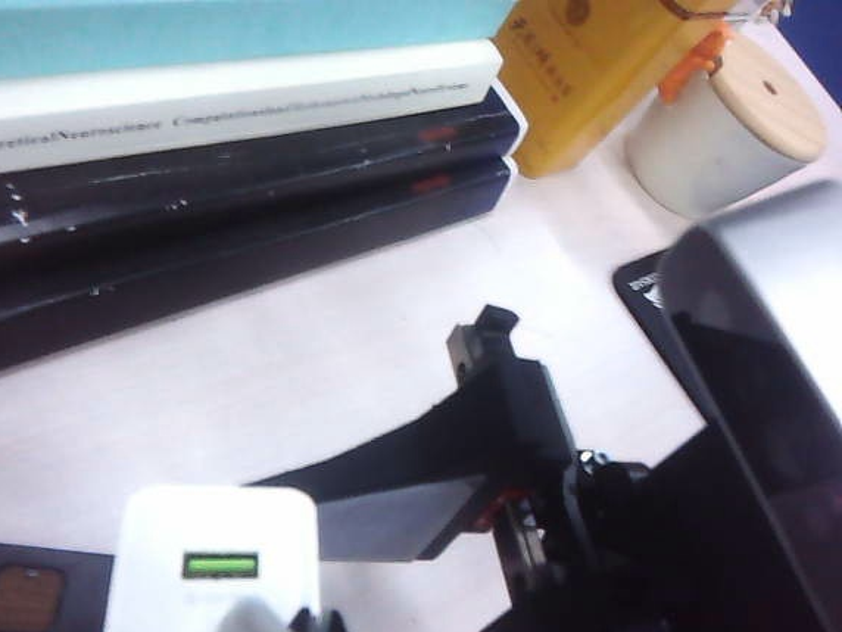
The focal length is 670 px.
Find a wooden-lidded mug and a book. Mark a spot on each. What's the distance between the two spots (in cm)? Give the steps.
Wooden-lidded mug: pixel (724, 124), depth ≈ 37.8 cm
Book: pixel (196, 111), depth ≈ 21.3 cm
Gap across the image ≈ 25.7 cm
Depth gap = 37.8 - 21.3 = 16.5 cm
Straight-line distance = √(gap across the image² + depth gap²) = √(25.7² + 16.5²) = 30.5 cm
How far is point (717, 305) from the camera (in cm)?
9.3
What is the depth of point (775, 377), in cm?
8.4
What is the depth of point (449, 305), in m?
0.313
